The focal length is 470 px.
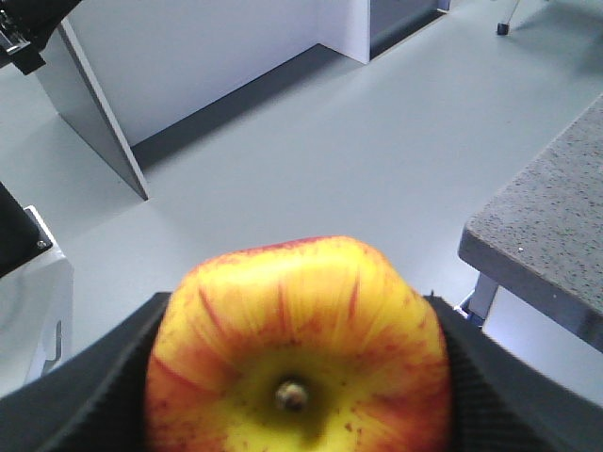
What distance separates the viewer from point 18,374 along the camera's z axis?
0.420 metres

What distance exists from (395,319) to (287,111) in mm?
1922

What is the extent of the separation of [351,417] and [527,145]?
181.0 cm

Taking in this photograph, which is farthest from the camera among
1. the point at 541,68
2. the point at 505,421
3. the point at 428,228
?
the point at 541,68

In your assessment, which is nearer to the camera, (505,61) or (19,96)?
(505,61)

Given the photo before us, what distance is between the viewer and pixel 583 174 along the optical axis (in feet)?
1.380

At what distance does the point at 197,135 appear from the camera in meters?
1.907

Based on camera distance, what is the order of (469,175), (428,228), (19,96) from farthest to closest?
(19,96) > (469,175) > (428,228)

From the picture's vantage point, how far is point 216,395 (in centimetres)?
8.6

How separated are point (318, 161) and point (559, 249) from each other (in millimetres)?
1386

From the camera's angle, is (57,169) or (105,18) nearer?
(105,18)

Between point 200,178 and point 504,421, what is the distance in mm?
1713

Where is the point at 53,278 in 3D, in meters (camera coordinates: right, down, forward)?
(-0.261, 0.072, 0.493)

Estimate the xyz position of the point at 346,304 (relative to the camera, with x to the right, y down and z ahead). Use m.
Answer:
(0.008, 0.018, 0.087)

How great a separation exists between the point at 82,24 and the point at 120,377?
1.731m

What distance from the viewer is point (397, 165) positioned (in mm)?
1681

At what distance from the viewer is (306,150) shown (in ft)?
5.847

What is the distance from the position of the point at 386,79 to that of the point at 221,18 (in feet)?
2.427

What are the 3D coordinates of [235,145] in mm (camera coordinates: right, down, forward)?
(-263, -256, 1838)

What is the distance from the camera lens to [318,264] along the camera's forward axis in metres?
0.090

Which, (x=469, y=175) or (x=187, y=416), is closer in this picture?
(x=187, y=416)

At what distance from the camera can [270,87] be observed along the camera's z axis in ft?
6.870

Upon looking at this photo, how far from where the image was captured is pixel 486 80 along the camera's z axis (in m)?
1.973
